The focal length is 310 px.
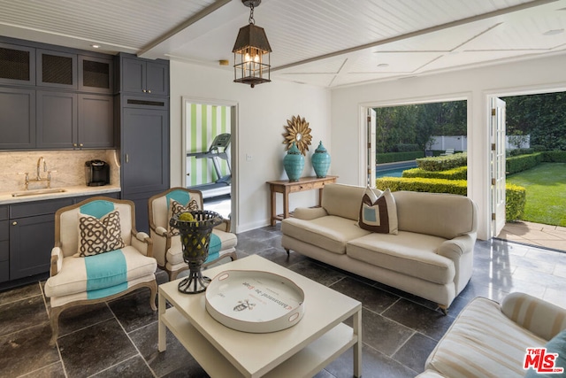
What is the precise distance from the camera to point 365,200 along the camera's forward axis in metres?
3.65

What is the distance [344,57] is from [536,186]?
6.60 meters

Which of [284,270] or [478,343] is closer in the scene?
[478,343]

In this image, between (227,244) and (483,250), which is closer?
(227,244)

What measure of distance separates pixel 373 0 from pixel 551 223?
6.13 metres

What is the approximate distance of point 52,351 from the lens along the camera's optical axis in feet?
7.27

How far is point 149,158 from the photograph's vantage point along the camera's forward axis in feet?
13.6

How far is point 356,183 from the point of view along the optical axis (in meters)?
6.36

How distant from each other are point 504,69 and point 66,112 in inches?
228

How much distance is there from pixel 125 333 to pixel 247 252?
2.01 meters

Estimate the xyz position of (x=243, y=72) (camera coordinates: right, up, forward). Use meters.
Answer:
(-0.26, 0.76, 2.03)

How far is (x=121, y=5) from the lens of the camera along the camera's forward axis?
8.38ft

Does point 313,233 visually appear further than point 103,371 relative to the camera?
Yes

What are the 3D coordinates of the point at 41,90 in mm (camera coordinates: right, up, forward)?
(-2676, 1086, 3443)

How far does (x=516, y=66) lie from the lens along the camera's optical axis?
4.33 meters

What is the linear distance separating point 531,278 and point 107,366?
13.4 feet

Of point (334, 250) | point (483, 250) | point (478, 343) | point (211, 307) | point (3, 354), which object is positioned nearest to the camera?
point (478, 343)

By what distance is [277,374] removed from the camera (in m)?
1.63

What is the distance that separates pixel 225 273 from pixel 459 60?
431 cm

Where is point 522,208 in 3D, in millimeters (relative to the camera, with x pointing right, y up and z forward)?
(4467, -363, 5812)

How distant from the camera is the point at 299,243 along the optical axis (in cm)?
388

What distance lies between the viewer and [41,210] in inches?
131

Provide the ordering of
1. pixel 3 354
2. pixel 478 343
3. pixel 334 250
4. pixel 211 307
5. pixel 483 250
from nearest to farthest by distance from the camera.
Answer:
pixel 478 343 → pixel 211 307 → pixel 3 354 → pixel 334 250 → pixel 483 250
